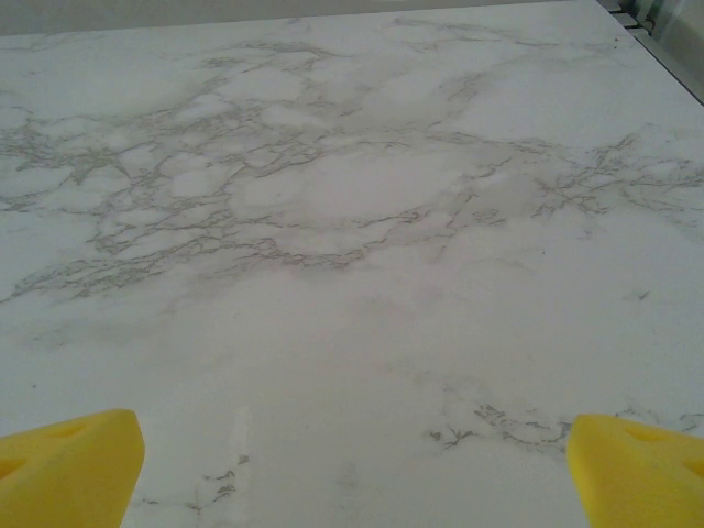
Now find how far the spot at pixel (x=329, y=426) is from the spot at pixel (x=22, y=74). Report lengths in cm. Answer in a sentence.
The segment joining the spot at pixel (x=22, y=74) and the spot at pixel (x=329, y=426) has a length of 34.2 cm.
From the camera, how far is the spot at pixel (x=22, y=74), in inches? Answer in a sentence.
In camera coordinates, the spot at pixel (x=22, y=74) has a depth of 12.2 in.
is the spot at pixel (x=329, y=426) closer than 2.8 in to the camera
No
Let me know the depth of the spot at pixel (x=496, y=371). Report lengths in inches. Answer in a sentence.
The spot at pixel (x=496, y=371) lies at roughly 6.5 in from the camera.
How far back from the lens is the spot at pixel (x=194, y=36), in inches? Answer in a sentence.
Along the camera's viewing axis, the spot at pixel (x=194, y=36) is 13.4 in out.
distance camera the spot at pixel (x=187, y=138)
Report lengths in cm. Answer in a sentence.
The camera sees the spot at pixel (x=187, y=138) at a depth of 25.9 cm.
